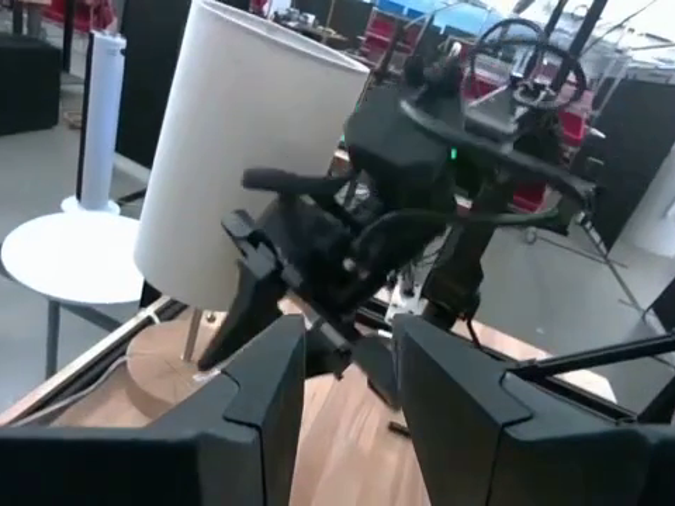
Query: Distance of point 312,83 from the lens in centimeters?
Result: roughly 32.1 cm
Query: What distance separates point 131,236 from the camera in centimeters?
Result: roughly 116.1 cm
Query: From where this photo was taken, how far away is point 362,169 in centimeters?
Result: roughly 27.0 cm
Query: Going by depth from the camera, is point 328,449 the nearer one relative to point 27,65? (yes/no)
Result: yes
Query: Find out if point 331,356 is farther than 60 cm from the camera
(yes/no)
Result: no
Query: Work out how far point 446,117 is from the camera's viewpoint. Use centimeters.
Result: roughly 25.9 cm
